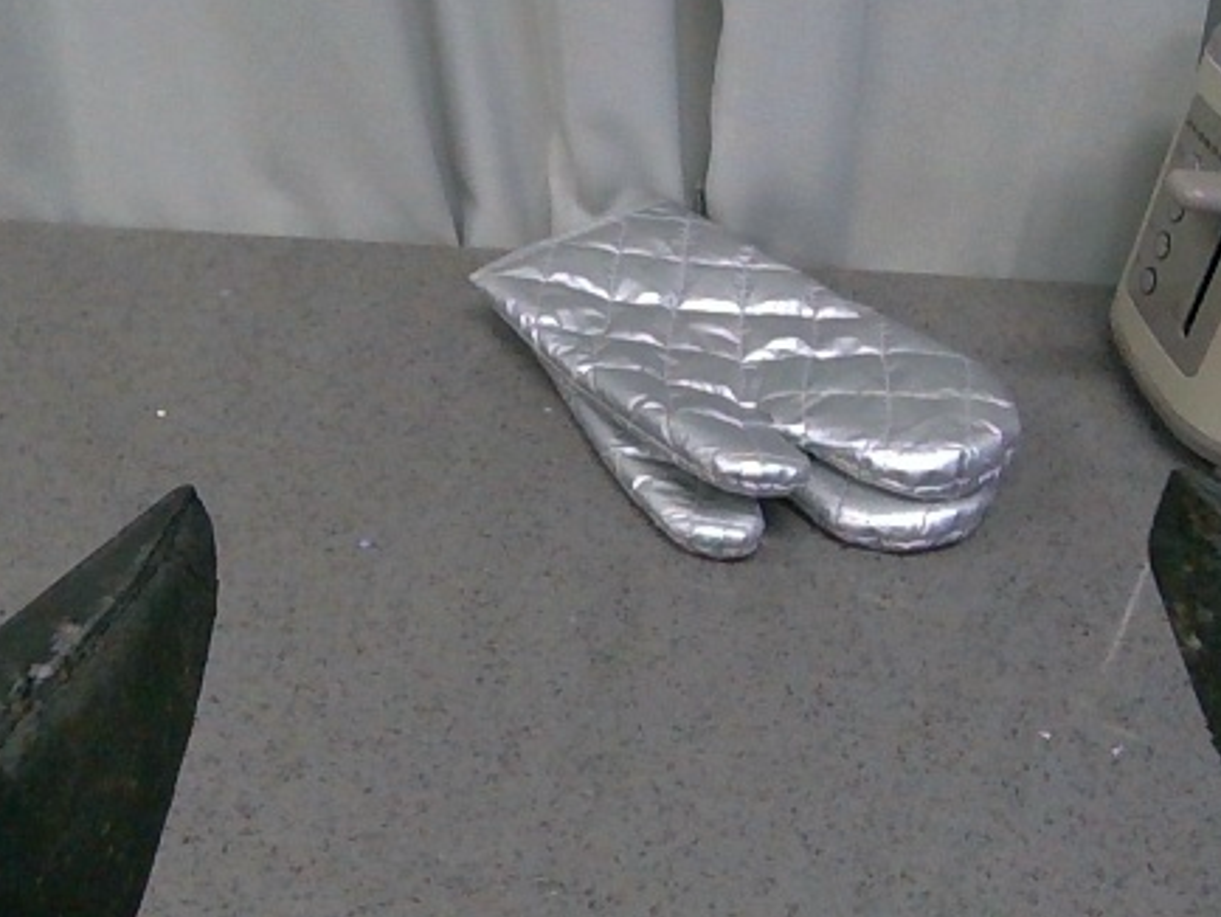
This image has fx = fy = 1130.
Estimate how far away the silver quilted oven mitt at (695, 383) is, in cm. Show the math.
Actual size ≈ 27.5 cm
Endpoints: (480, 271), (971, 528)
Size in pixels = sqrt((971 - 480)^2 + (528 - 271)^2) = 554 px
Distance from the camera = focal length * actual size / size in pixels = 1130 * 27.5 / 554 = 56.1 cm
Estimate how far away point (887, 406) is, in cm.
50.6
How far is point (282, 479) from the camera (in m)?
0.519
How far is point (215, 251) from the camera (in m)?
0.688
